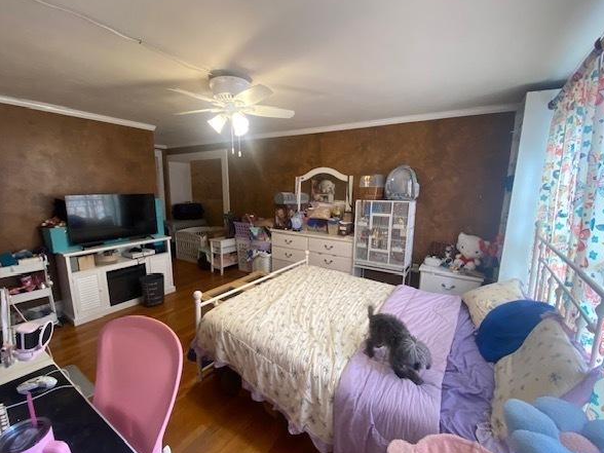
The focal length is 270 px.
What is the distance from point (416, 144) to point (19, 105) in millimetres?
4054

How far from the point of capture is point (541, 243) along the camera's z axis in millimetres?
2048

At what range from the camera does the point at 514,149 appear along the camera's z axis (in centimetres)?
256

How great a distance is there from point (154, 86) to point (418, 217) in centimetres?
295

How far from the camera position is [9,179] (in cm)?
254

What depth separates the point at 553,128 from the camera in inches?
83.9

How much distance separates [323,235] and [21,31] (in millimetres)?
2989

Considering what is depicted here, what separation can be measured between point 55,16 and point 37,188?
2.24 meters

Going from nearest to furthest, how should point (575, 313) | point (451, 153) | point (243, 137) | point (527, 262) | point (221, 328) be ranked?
point (575, 313) < point (221, 328) < point (527, 262) < point (451, 153) < point (243, 137)

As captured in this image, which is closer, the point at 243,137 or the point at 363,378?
the point at 363,378

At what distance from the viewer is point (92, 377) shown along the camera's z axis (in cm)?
201

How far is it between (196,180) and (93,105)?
2972mm

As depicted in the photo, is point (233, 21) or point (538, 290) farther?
point (538, 290)

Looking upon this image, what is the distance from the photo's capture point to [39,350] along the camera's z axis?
3.38ft

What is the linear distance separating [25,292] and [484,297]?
12.9ft

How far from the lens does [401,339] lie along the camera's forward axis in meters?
1.36

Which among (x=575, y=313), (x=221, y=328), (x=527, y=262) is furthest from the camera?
(x=527, y=262)

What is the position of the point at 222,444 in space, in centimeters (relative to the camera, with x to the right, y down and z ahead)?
(-47, 128, 154)

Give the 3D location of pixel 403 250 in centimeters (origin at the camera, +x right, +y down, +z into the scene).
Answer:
(115, 28, 311)

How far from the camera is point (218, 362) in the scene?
5.79 feet

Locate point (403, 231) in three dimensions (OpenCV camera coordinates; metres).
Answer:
(1.15, 0.06, 3.10)

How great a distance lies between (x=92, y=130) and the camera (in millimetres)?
3051

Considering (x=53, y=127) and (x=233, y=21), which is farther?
(x=53, y=127)
